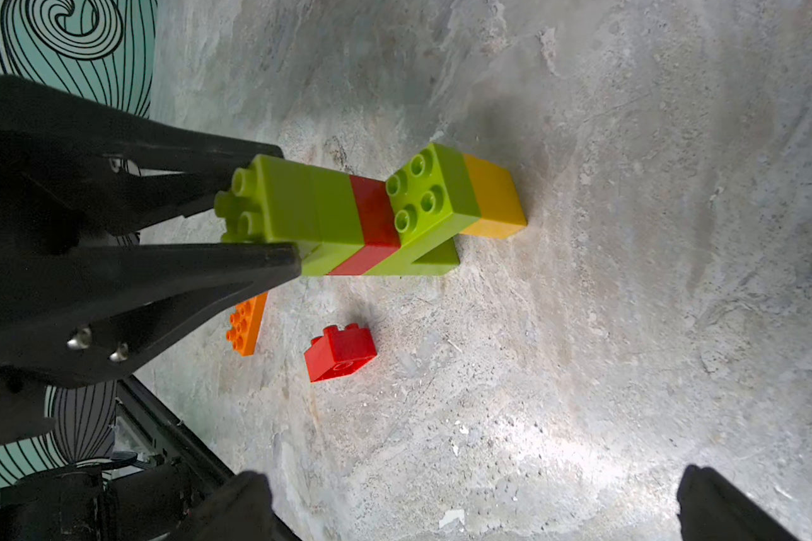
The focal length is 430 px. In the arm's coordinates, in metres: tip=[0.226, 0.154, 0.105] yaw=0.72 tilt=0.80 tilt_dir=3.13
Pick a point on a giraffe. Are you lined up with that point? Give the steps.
Giraffe: at (374, 218)
Going straight down, the gripper lands at: (622, 389)
Error right in the picture: about -0.087 m
Error up in the picture: about 0.067 m
Picture right, in the arm's axes = (cos(yaw), sin(yaw)) = (cos(0.72), sin(0.72)) = (0.752, 0.659)
Picture up, in the arm's axes = (-sin(yaw), cos(yaw)) = (-0.659, 0.752)
Move = error right * picture right + error up * picture up = -0.087 * (0.752, 0.659) + 0.067 * (-0.659, 0.752) = (-0.110, -0.007) m
Target = tip + move = (0.226, 0.154) + (-0.110, -0.007) = (0.116, 0.147) m
Distance to move = sqrt((-0.110)^2 + (-0.007)^2) = 0.110 m
Lined up (within 0.02 m)? 0.110 >= 0.02, so no
